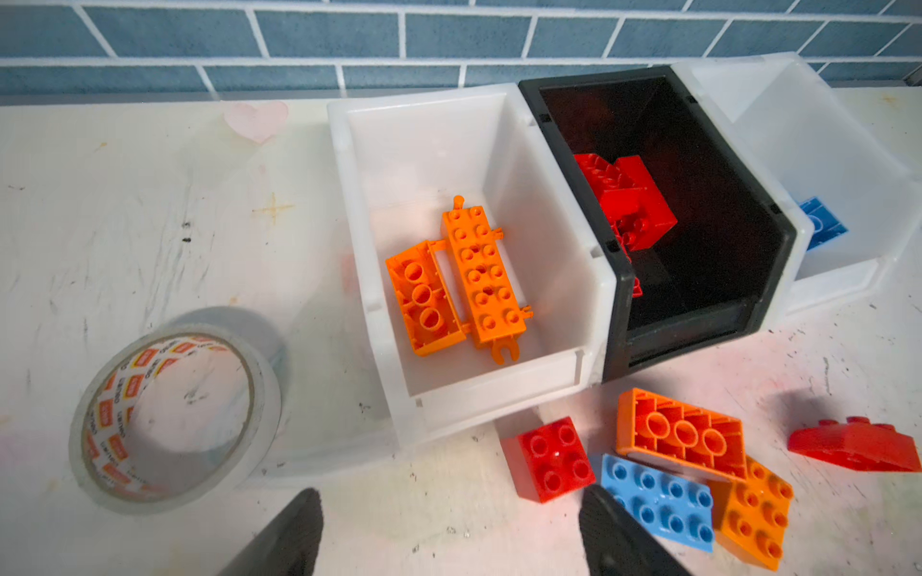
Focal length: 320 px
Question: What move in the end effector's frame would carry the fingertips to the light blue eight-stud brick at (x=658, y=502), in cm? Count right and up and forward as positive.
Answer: (11.6, -8.3, 5.2)

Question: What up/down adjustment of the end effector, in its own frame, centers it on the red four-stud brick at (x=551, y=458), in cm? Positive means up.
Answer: -5.1

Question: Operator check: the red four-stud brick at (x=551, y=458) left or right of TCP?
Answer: right

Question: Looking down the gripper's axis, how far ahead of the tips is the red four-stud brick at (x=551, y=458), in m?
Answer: 0.052

